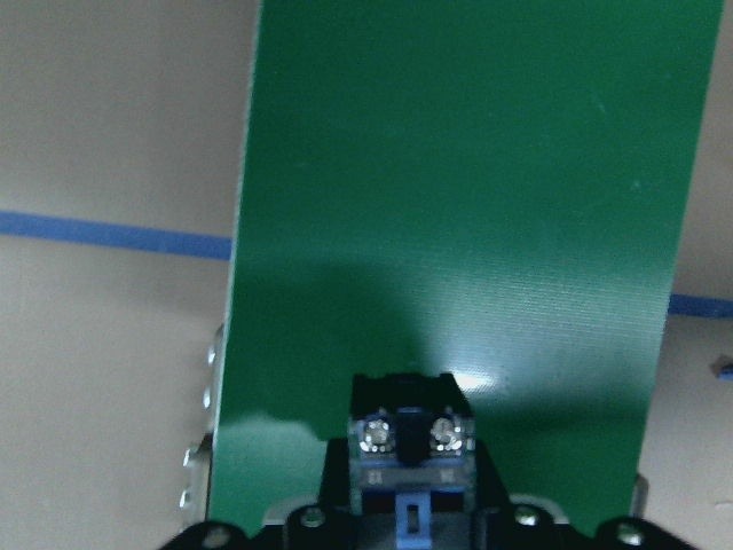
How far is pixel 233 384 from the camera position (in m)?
0.172

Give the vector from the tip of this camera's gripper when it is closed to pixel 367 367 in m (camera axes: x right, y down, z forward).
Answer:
(-0.013, -0.028, 0.016)

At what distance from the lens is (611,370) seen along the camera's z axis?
18.5cm

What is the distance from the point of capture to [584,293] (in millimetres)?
181

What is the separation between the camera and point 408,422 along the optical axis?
12.1cm

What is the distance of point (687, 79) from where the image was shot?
0.175 m

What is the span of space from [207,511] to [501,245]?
0.133 m

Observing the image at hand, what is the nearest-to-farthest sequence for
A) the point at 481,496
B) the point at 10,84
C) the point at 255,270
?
the point at 481,496
the point at 255,270
the point at 10,84

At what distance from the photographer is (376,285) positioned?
0.173m

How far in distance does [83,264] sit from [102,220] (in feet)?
0.069

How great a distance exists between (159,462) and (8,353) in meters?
0.082

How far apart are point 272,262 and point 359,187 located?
0.037 meters

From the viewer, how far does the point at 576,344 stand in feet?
0.599

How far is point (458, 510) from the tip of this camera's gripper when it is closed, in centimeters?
4.3

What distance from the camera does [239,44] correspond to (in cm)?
22.9

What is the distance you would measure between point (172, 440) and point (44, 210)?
0.117 meters

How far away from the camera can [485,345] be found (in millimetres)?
180

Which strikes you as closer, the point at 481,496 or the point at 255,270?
the point at 481,496

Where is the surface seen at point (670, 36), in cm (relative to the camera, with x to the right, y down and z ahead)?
(9.8, -7.8, 17.3)

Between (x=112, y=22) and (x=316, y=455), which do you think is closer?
(x=316, y=455)

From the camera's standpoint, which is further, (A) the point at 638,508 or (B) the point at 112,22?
(B) the point at 112,22

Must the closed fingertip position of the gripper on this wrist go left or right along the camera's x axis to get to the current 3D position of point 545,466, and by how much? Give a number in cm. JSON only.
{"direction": "right", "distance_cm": 5.0}

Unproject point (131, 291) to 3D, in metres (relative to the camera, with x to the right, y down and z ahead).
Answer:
(-0.107, 0.008, 0.236)

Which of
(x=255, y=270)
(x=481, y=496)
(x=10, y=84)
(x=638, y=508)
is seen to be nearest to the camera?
(x=481, y=496)

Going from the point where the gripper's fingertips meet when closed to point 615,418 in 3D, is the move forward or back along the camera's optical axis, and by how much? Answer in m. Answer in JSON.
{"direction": "forward", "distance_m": 0.027}

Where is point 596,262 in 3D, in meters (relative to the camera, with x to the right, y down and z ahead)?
(0.076, -0.004, 0.180)

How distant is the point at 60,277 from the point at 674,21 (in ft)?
0.845
